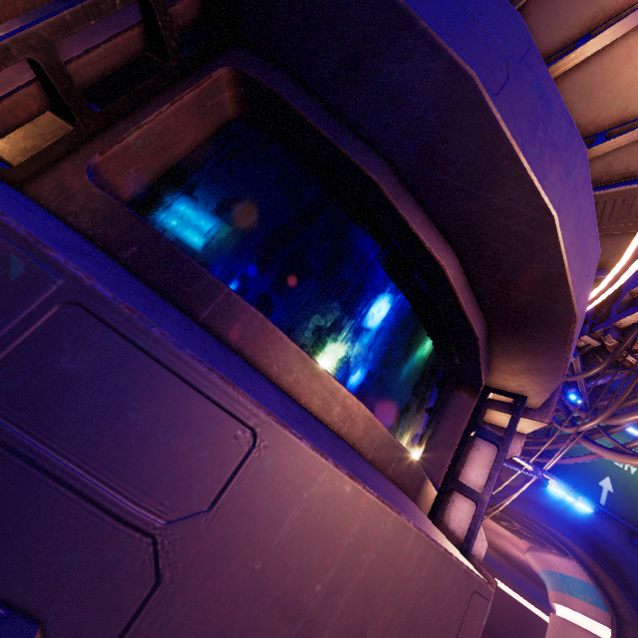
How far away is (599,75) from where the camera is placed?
7.55 ft

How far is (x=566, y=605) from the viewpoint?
26.5 metres

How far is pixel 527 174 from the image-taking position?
1624 millimetres

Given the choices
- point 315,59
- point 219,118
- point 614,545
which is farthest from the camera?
point 614,545

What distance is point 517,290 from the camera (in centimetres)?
214

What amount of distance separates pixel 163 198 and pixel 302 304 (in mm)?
926

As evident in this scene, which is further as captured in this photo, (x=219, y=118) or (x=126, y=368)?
(x=219, y=118)

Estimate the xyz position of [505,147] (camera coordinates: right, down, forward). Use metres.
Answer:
(0.92, -0.85, 1.58)

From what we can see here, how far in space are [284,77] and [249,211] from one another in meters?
0.77

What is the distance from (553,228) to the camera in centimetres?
176

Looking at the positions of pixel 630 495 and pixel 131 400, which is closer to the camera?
pixel 131 400

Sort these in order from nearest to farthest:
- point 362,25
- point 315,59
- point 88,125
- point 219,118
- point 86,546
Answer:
point 86,546, point 88,125, point 362,25, point 315,59, point 219,118

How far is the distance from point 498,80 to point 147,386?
1973mm

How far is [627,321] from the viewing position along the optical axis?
6.09 metres

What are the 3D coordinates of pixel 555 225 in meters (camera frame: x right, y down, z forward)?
(1.29, -0.51, 1.74)

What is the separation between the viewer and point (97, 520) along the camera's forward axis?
674 mm

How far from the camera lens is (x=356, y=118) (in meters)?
1.77

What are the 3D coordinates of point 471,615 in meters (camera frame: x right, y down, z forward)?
(0.67, 1.31, 1.41)

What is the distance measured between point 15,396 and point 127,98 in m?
1.44

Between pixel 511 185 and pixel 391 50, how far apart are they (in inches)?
35.5

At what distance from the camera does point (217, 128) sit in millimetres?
1906

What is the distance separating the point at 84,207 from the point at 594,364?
1002 centimetres

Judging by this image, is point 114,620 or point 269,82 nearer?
point 114,620
